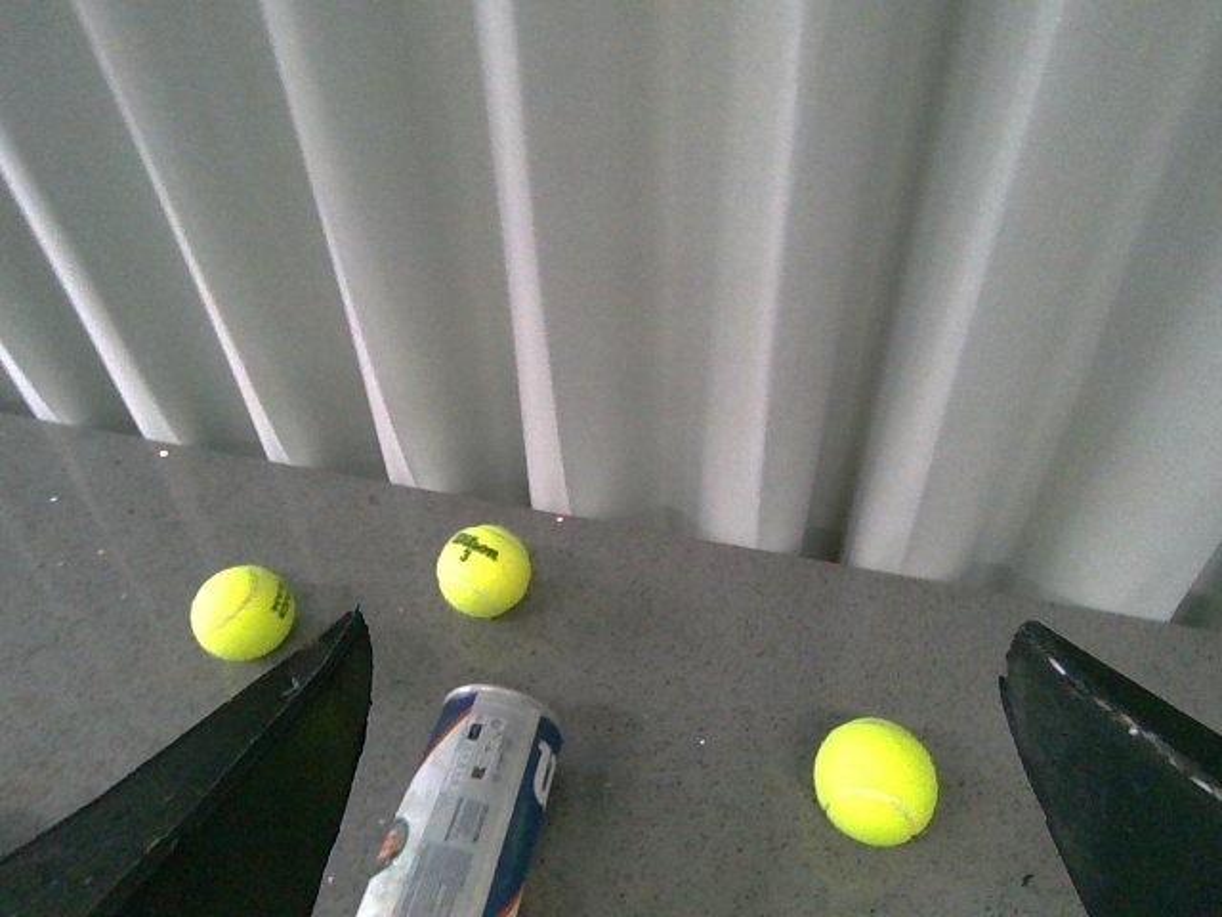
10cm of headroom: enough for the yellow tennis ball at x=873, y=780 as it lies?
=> yes
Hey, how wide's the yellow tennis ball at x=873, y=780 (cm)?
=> roughly 6.6cm
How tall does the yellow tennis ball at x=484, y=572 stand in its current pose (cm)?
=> roughly 6.6cm
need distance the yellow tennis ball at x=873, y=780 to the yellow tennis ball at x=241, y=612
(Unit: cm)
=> roughly 41.4cm
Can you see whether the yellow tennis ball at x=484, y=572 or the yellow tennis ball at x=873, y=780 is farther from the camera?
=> the yellow tennis ball at x=484, y=572
